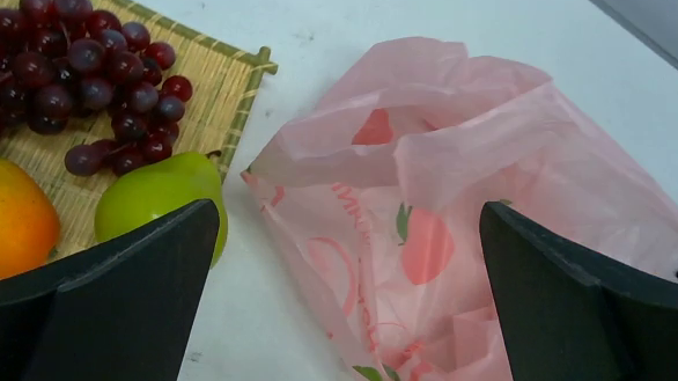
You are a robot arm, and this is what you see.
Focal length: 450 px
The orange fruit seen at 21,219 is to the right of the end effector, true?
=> No.
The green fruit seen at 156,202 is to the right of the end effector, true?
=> No.
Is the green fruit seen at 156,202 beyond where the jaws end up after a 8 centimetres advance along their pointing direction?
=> No.
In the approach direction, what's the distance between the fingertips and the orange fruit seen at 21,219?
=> ~4.1 centimetres.
